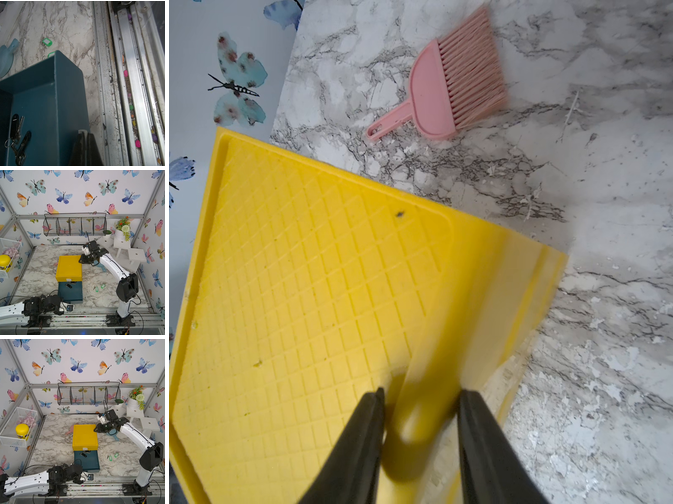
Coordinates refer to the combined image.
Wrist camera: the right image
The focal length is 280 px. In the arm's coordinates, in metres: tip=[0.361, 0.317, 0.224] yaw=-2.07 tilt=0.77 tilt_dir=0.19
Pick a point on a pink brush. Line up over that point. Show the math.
Pink brush: at (449, 87)
Going straight down, the gripper lands at: (415, 411)
Gap right in the image ≈ -0.081 m (measured parallel to the ground, though from here the point appears right of the landing spot)
Gap up in the image ≈ 0.254 m
Image right, in the arm's axes = (cos(yaw), sin(yaw)) = (cos(-2.07), sin(-2.07)) = (-0.479, -0.878)
Image up, in the arm's axes = (-sin(yaw), cos(yaw)) = (0.878, -0.479)
Move = gap right * image right + gap up * image up = -0.081 * (-0.479, -0.878) + 0.254 * (0.878, -0.479) = (0.262, -0.051) m
New position = tip + move = (0.361, 0.317) + (0.262, -0.051) = (0.623, 0.266) m
Distance to move = sqrt(0.262^2 + (-0.051)^2) = 0.267 m
Lined up to begin with (within 0.02 m)? 0.267 >= 0.02, so no
